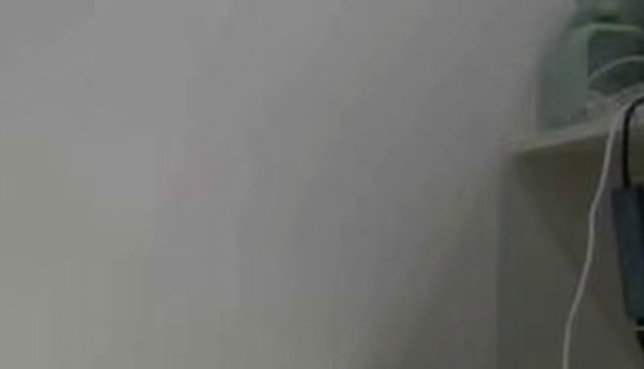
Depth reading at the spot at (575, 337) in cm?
about 89.9 centimetres
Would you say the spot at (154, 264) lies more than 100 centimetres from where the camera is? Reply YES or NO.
NO
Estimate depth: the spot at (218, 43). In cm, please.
about 74.7 centimetres
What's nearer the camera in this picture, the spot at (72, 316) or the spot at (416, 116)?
the spot at (72, 316)
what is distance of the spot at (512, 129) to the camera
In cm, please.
about 88.7 centimetres
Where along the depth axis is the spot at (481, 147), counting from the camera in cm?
about 86.9 centimetres
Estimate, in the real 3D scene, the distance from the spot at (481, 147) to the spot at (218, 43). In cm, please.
about 36.8 centimetres
